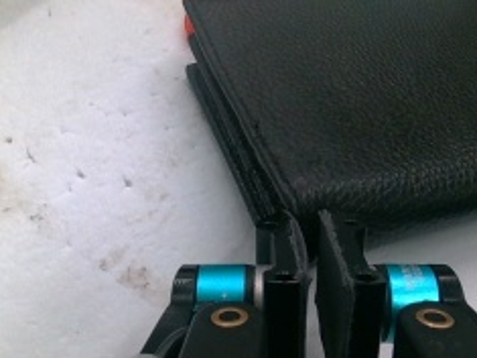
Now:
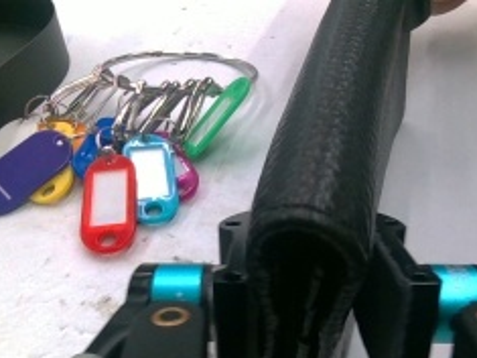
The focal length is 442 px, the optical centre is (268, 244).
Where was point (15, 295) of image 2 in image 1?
[111, 53]
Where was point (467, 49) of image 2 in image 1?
out of view
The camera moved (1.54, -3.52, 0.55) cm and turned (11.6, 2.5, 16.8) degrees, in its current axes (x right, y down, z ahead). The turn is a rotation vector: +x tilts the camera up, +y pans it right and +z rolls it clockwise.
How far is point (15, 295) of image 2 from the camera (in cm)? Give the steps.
Same point in image 1: (111, 53)
Lens distortion: small
Corrected for the turn = (111, 53) rotated by (-11.6, -2.5, -16.8) degrees = (64, 201)
Parallax in y = 201 - 295 = -94 px
Pixels from centre = 201 - 244 = -43 px
Depth = (focal length × move down - pixels from centre × move ahead) / parallax = (442 × (-3.52) - (-43) × 0.55) / (-94) = (-1555.84 - (-23.65)) / (-94) = -1532.19 / (-94) = 16.3 cm
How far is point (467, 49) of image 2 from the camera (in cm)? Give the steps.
Same point in image 1: out of view, so can't triangulate
Depth by eye ≈ 30.1 cm
